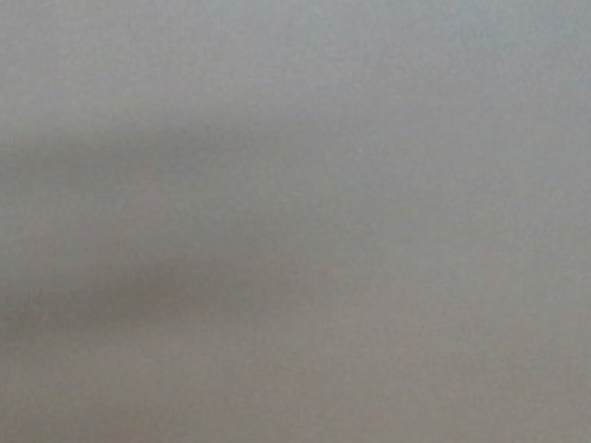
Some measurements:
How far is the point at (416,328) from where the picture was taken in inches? 23.9
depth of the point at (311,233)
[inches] 23.1
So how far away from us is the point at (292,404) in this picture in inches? 24.4
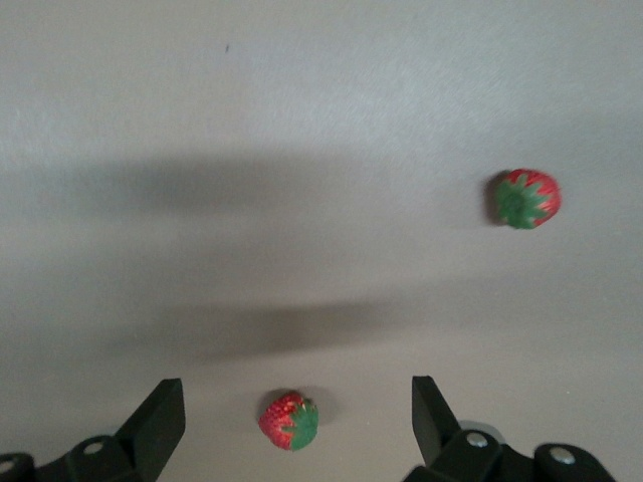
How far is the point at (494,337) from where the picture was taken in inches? 9.7
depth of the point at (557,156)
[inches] 8.6
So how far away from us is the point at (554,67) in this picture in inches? 8.2
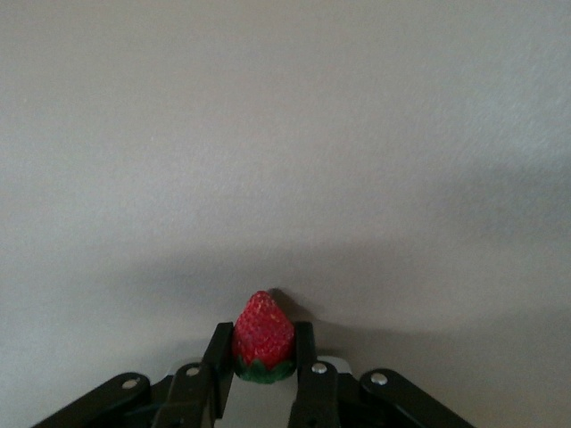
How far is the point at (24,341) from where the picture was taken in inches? 8.7
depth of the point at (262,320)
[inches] 5.8
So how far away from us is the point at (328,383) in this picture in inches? 4.3
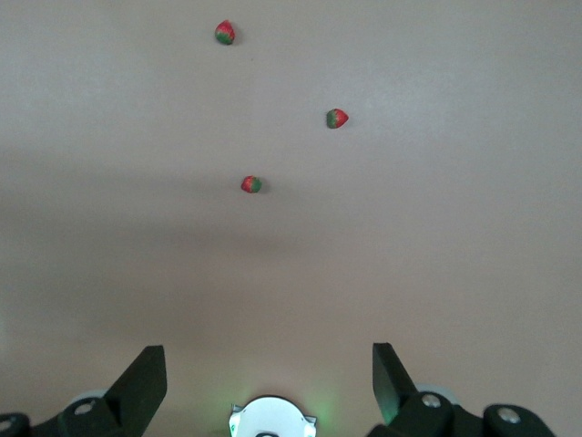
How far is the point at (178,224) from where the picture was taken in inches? 27.1
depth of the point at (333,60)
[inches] 23.6
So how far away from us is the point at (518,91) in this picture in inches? 22.9
